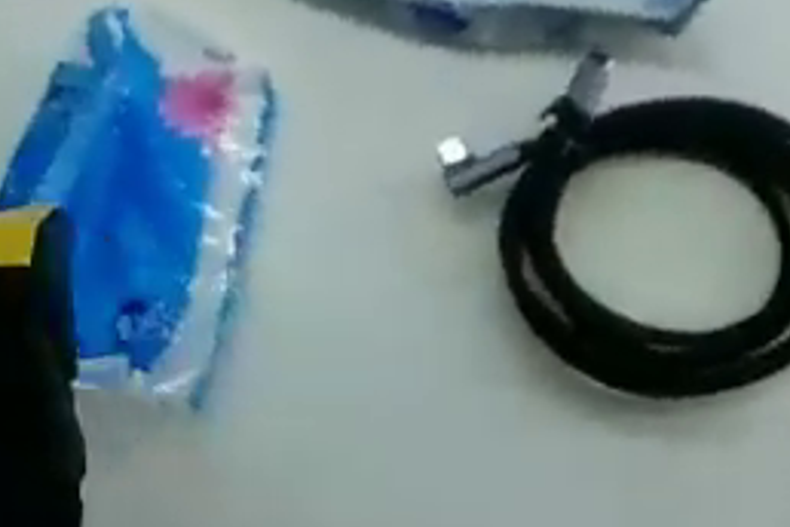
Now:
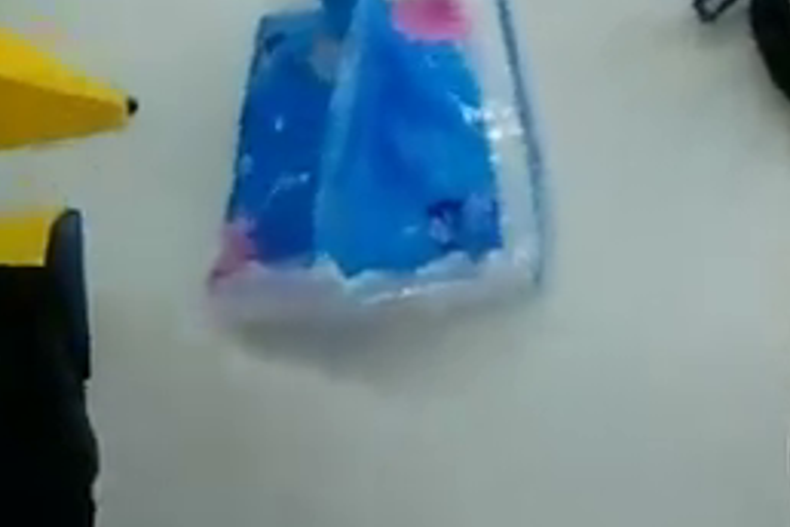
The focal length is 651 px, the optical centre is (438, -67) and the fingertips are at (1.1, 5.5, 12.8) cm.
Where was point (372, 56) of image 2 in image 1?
[116, 139]
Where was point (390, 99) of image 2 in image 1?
[122, 185]
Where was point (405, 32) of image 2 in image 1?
[166, 117]
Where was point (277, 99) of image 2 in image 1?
[40, 153]
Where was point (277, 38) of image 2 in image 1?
[66, 88]
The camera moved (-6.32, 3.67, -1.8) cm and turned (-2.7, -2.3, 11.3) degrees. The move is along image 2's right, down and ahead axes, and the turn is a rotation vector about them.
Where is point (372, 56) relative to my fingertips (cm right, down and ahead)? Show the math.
In image 1: (116, 139)
Lens distortion: too large to triangulate
Depth by eye: about 20.5 cm
Right of the camera = (x - centre x) * depth / focal length = (372 - 438) * 20.5 / 651 = -2.1 cm
Down from the camera = (y - centre y) * depth / focal length = (56 - (-67)) * 20.5 / 651 = 3.9 cm
Offset = (right, down, depth) - fingertips = (-2.1, 3.9, 20.5) - (1.1, 5.5, 12.8) = (-3.2, -1.6, 7.7) cm
Would the fingertips close on that exact spot? no
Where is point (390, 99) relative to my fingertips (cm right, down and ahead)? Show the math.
In image 1: (122, 185)
Lens distortion: too large to triangulate
Depth by eye: about 20.6 cm
Right of the camera: about -1.6 cm
Down from the camera: about 5.4 cm
Offset = (right, down, depth) - fingertips = (-1.6, 5.4, 20.6) - (1.1, 5.5, 12.8) = (-2.7, -0.1, 7.8) cm
Would the fingertips close on that exact spot? no
